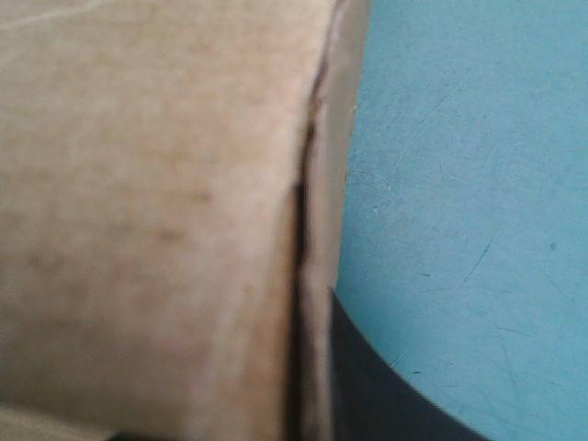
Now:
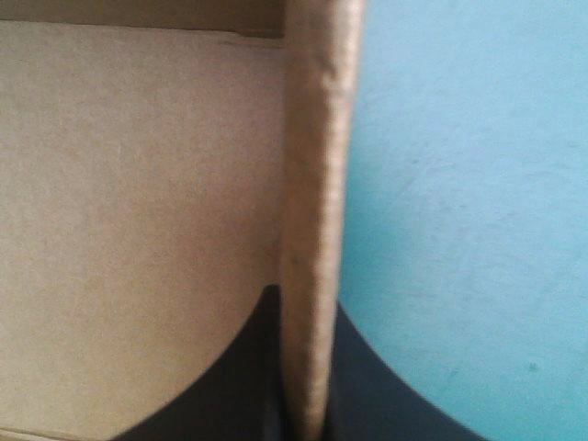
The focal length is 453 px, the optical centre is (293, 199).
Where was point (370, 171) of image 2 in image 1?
[417, 90]
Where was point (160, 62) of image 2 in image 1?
out of view
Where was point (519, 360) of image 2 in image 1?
[540, 241]
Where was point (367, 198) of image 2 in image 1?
[414, 110]
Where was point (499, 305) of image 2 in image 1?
[521, 194]
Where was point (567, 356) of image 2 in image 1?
[580, 237]
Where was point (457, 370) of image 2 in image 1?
[489, 249]
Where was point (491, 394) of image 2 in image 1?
[518, 270]
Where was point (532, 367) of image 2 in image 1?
[552, 247]
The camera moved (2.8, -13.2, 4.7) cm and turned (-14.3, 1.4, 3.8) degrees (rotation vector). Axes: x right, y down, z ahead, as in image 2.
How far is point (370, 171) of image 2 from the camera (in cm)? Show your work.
Same point in image 1: (417, 90)
Lens distortion: small
With the camera's turn undone = (417, 90) rotated by (14.3, -1.4, -3.8) degrees = (405, -48)
Parallax in y = -48 − 171 = -219 px
Pixels from centre = -48 − 199 = -247 px
Depth = (focal length × move down − pixels from centre × move ahead) / parallax = (453 × (-13.2) − (-247) × 4.7) / (-219) = (-5979.6 − (-1160.9)) / (-219) = -4818.7 / (-219) = 22.0 cm
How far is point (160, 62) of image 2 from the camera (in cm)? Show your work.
Same point in image 1: out of view, so can't triangulate
Depth by eye ≈ 19.0 cm
